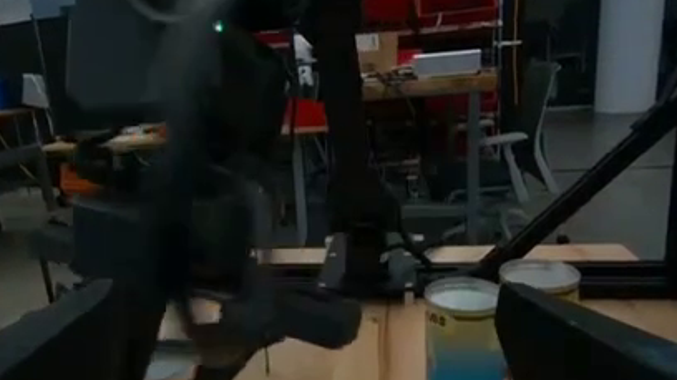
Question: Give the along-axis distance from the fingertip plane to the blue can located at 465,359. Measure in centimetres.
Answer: approx. 28.2 centimetres

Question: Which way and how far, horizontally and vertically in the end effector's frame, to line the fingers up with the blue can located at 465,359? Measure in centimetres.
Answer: right: 14.6 centimetres; down: 20.8 centimetres

